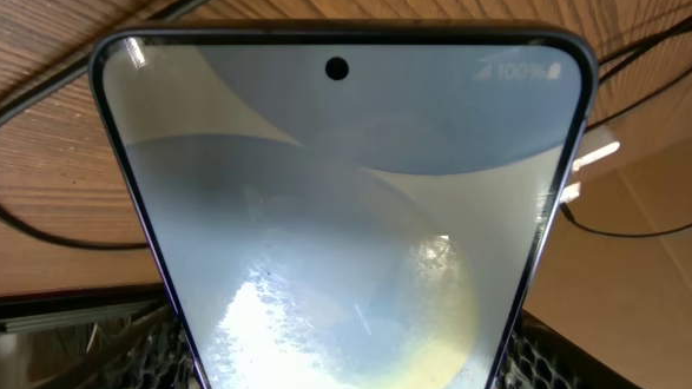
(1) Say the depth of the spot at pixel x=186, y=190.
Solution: 71 mm
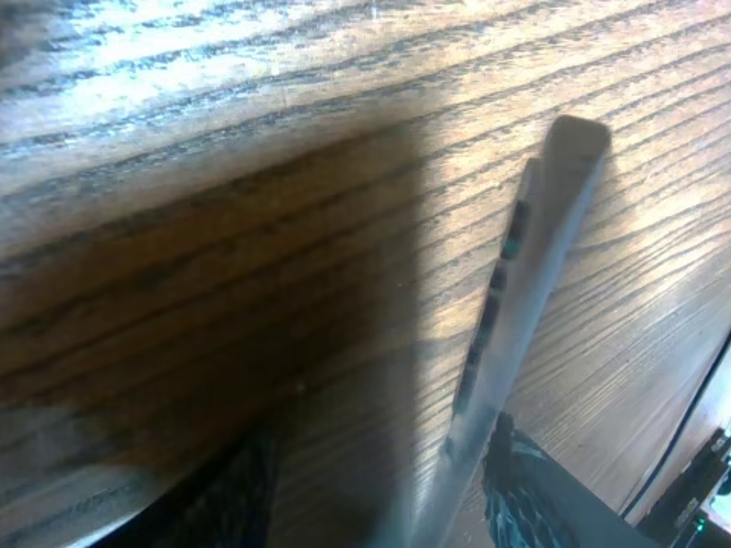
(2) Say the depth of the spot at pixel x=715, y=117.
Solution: 177 mm
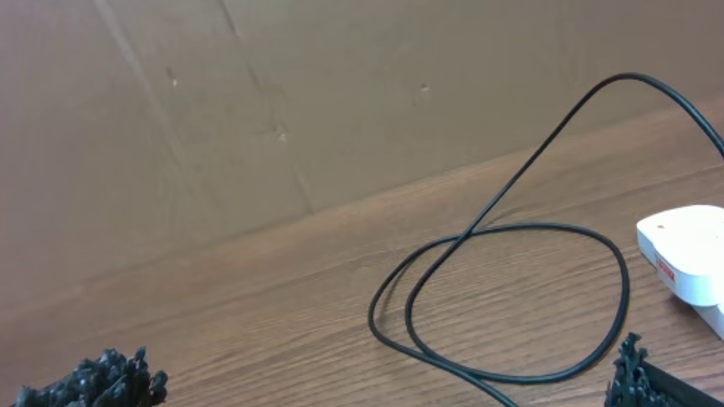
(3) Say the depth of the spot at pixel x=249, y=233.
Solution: 679 mm
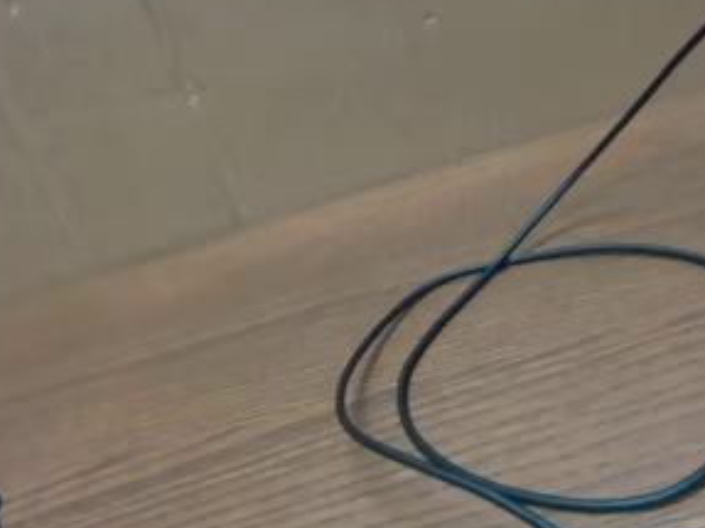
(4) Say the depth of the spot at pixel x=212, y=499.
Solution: 391 mm
